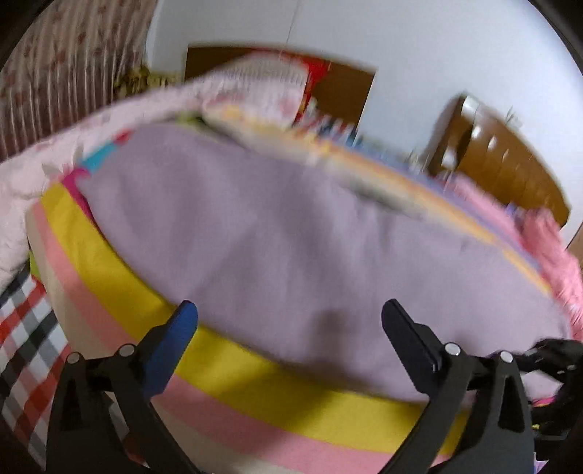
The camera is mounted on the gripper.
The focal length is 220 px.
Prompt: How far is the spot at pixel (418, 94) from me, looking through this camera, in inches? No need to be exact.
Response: The spot at pixel (418, 94) sits about 43 inches away.

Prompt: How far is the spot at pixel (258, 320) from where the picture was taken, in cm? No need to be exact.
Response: Roughly 13 centimeters.

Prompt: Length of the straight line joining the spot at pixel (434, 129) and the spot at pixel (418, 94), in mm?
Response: 278 millimeters

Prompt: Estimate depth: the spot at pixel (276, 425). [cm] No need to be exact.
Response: Depth: 8 centimeters.

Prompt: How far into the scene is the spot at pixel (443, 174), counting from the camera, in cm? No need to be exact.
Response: Maybe 120 centimeters.

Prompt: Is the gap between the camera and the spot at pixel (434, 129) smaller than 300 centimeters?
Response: Yes.

